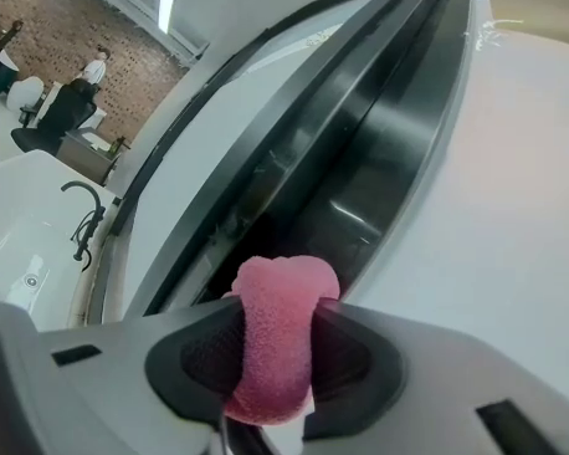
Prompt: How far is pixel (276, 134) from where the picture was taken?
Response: 0.16 m.

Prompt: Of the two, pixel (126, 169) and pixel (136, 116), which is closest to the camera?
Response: Pixel (126, 169).

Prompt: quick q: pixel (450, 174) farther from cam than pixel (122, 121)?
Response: No.

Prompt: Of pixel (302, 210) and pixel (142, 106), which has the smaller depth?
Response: Pixel (302, 210).

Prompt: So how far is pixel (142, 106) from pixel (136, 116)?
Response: 0.20 m.

